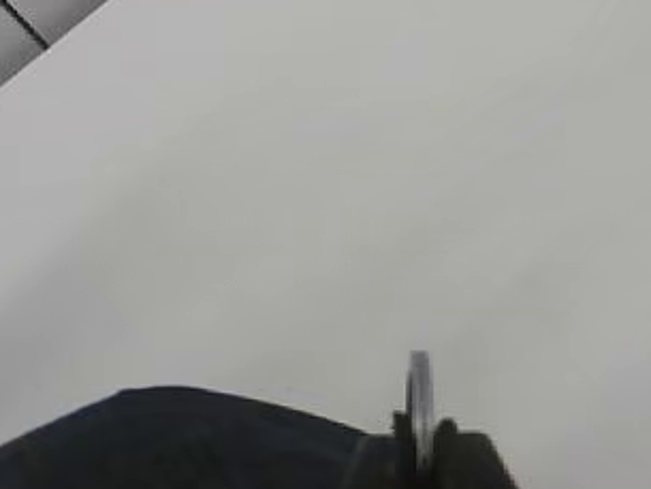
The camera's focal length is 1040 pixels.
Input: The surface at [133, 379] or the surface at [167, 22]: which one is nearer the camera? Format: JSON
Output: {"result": "surface at [133, 379]"}
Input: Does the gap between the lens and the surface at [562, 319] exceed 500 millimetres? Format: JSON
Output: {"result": false}
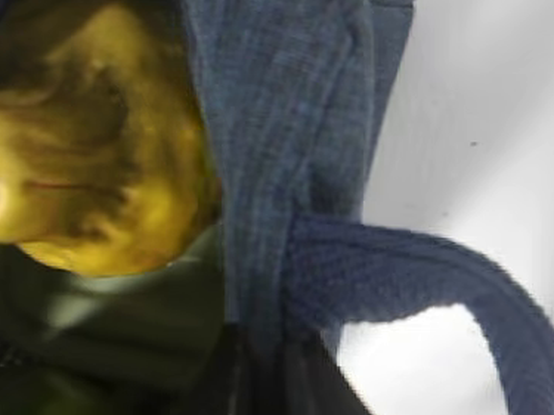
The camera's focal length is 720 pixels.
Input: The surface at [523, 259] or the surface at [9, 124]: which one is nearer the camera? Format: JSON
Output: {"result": "surface at [9, 124]"}
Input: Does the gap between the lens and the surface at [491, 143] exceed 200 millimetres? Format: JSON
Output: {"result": true}
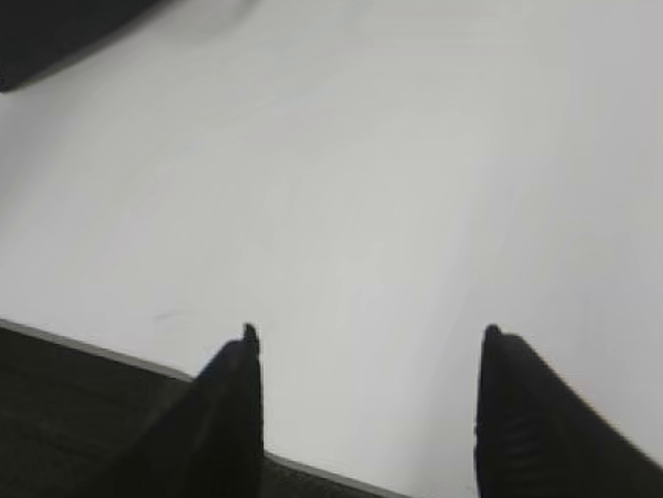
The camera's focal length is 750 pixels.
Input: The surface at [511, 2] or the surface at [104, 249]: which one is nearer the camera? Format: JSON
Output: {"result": "surface at [104, 249]"}
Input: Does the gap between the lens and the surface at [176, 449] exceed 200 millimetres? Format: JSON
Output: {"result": false}
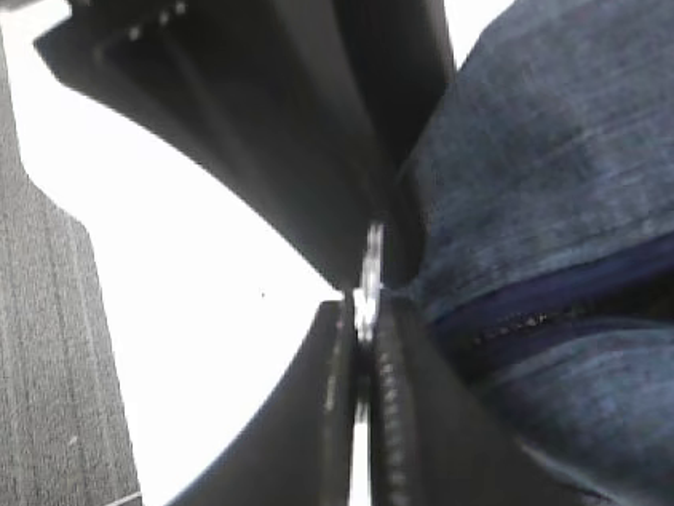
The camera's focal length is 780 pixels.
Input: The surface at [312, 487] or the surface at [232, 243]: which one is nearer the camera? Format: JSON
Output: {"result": "surface at [312, 487]"}
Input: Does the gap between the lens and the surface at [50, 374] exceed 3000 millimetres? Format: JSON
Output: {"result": false}
